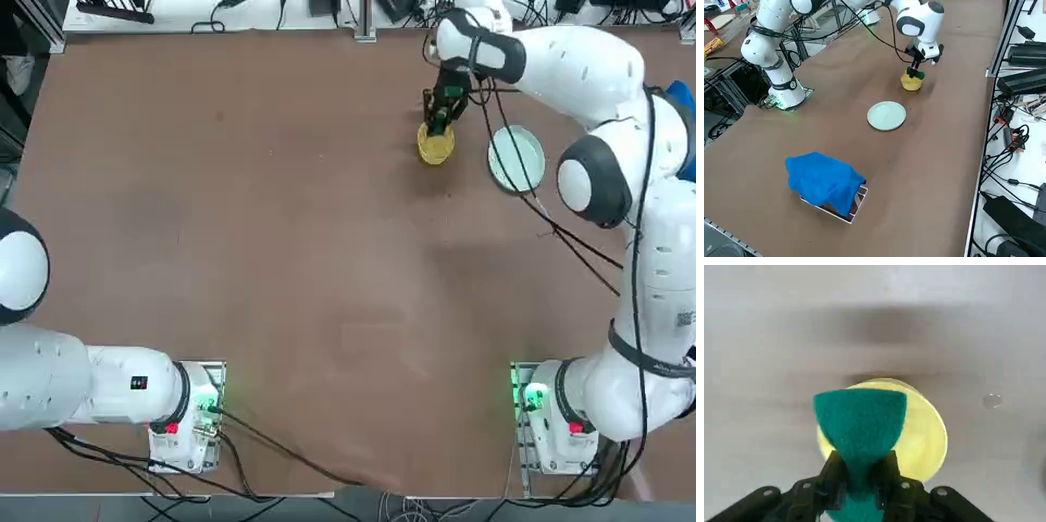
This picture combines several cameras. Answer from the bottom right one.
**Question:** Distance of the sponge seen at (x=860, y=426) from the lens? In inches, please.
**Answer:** 4.7 inches.

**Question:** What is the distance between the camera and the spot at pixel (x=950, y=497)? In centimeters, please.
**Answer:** 9.2 centimeters.

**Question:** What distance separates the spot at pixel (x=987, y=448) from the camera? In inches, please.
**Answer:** 9.1 inches.

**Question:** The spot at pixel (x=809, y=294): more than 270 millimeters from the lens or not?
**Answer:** No.

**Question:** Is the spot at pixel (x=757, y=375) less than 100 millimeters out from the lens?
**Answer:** No.

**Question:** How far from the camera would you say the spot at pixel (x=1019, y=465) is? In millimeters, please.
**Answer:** 232 millimeters.

